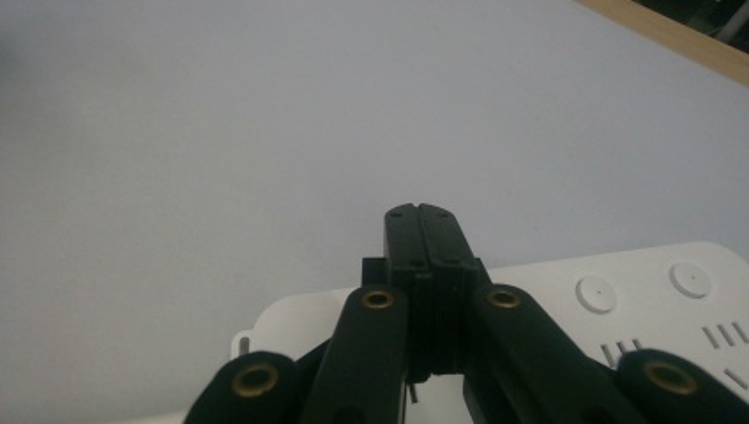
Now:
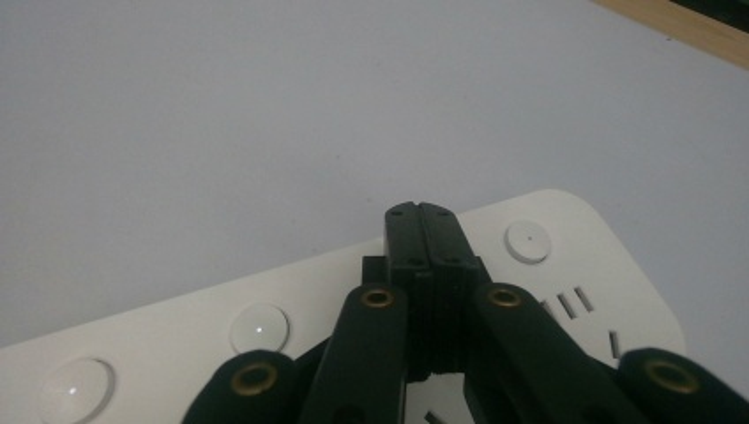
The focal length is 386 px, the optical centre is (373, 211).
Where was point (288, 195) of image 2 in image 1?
[471, 216]
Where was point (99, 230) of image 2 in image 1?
[335, 223]
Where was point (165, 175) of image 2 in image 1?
[377, 188]
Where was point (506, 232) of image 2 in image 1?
[671, 270]
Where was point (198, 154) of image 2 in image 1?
[400, 175]
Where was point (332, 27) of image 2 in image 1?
[495, 82]
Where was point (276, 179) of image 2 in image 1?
[460, 202]
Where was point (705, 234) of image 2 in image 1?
out of view
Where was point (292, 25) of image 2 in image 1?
[461, 77]
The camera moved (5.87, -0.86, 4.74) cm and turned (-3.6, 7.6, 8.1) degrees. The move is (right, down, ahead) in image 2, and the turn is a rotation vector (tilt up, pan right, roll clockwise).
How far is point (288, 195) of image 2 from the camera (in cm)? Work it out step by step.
In image 1: (471, 216)
Lens distortion: small
Without the rotation = (471, 216) rotated by (3.6, -7.6, -8.1) degrees = (416, 182)
Parallax in x = 416 − 288 = 128 px
Pixels from centre = 416 − 373 = 43 px
Depth = (focal length × move right − pixels from centre × move ahead) ÷ parallax = (386 × 5.87 − 43 × 4.74) ÷ 128 = (2265.82 − 203.82) ÷ 128 = 2062 ÷ 128 = 16.1 cm
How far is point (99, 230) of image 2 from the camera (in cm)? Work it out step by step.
In image 1: (335, 223)
Lens distortion: small
Without the rotation = (335, 223) rotated by (3.6, -7.6, -8.1) degrees = (283, 208)
Parallax in x = 283 − 99 = 184 px
Pixels from centre = 283 − 373 = -90 px
Depth = (focal length × move right − pixels from centre × move ahead) ÷ parallax = (386 × 5.87 − (-90) × 4.74) ÷ 184 = (2265.82 − (-426.6)) ÷ 184 = 2692.42 ÷ 184 = 14.6 cm
